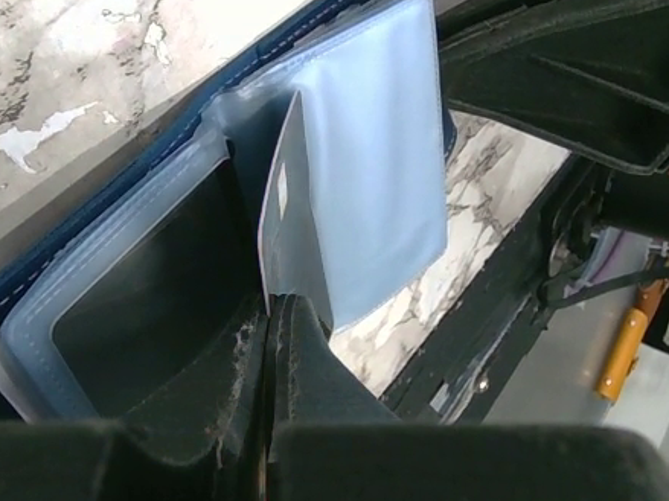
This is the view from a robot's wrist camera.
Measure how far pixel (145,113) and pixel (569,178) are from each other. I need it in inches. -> 12.8
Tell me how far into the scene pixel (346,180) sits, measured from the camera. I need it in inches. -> 6.9
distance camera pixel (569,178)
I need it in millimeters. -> 403
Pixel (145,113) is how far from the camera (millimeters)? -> 133
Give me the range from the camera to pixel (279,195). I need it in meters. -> 0.153
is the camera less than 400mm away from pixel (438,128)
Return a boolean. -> True
